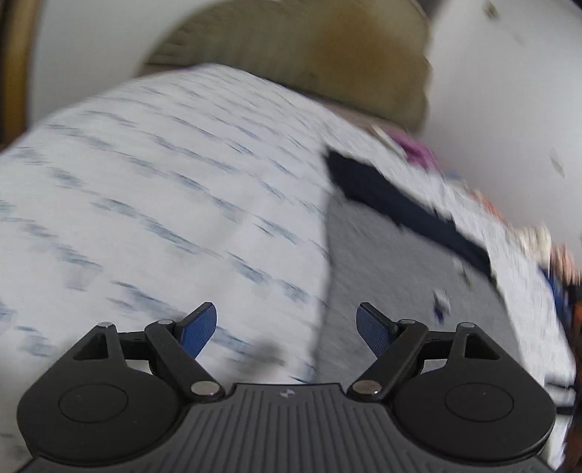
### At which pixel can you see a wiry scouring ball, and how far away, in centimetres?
I can't see the wiry scouring ball here.

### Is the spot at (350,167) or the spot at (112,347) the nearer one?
Looking at the spot at (350,167) and the spot at (112,347), what sits nearer the lens is the spot at (112,347).

